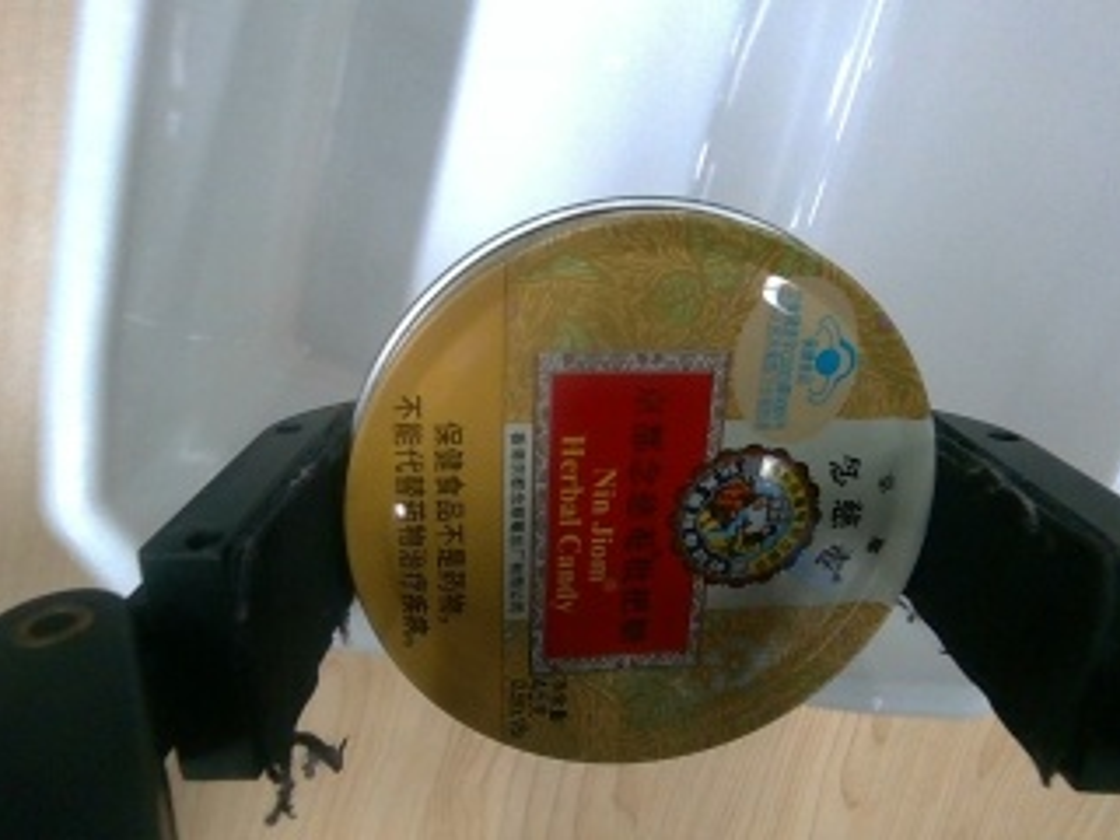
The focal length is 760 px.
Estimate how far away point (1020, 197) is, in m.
0.259
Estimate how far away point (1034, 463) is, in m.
0.084
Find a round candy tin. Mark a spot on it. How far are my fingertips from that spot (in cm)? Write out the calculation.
Where the fingertips would meet: at (615, 463), depth ≈ 11.2 cm
Round candy tin: at (642, 495), depth ≈ 8.3 cm
Forward = object depth - fingertip depth = 8.3 - 11.2 = -2.9 cm
Right of the fingertips ≈ 0.1 cm
Down from the fingertips ≈ 0.2 cm
Total distance = √(forward² + right² + down²) = √((-2.9)² + 0.1² + 0.2²) = 2.9 cm
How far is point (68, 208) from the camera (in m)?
0.208
